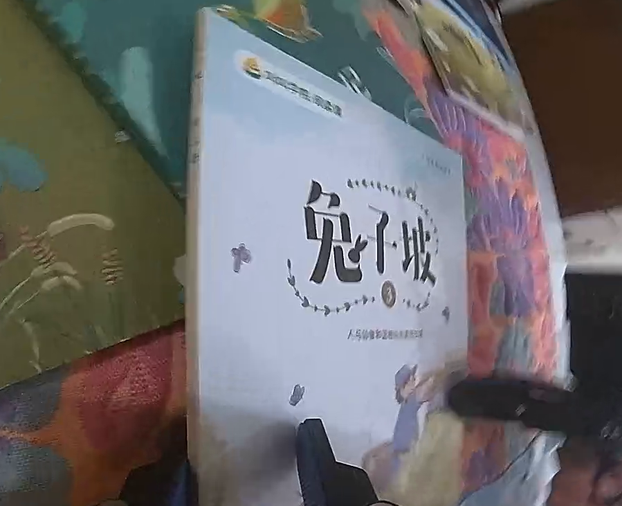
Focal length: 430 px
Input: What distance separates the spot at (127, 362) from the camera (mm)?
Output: 100mm
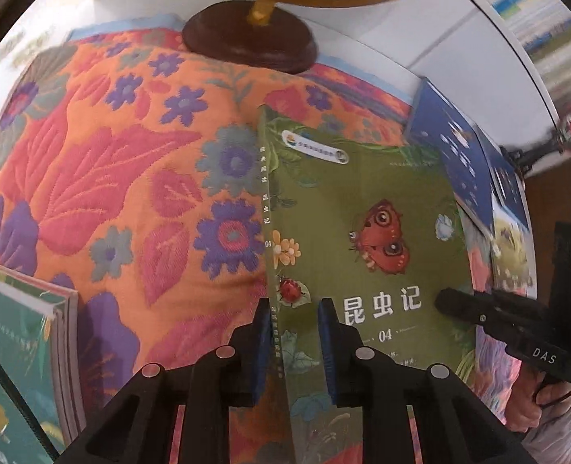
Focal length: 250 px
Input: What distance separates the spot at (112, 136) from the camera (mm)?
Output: 117mm
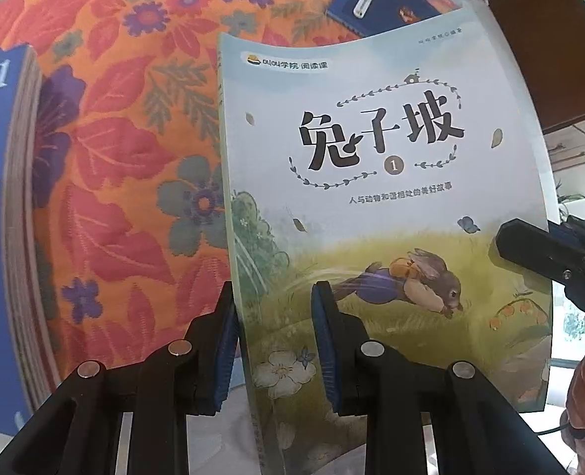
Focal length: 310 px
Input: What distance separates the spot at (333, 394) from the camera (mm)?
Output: 75mm
